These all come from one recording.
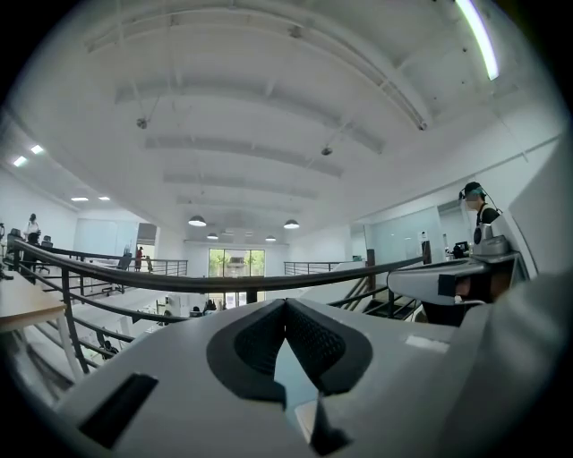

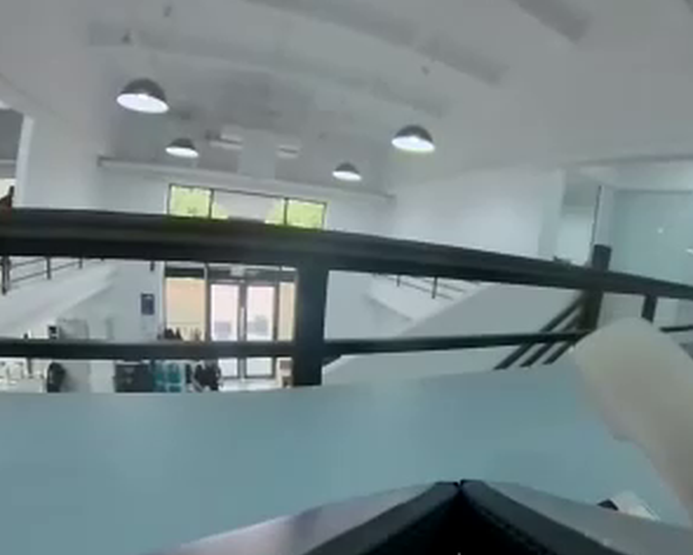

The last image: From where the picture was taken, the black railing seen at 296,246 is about 69 centimetres away.
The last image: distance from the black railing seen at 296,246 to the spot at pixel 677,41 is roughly 410 centimetres
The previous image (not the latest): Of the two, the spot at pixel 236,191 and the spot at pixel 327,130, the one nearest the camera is the spot at pixel 327,130.
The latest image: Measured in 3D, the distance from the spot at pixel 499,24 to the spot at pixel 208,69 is 416 centimetres.
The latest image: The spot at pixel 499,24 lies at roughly 329 centimetres from the camera.
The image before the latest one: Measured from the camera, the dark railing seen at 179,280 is 57 centimetres away.
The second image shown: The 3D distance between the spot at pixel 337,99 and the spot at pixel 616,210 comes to 481 centimetres.
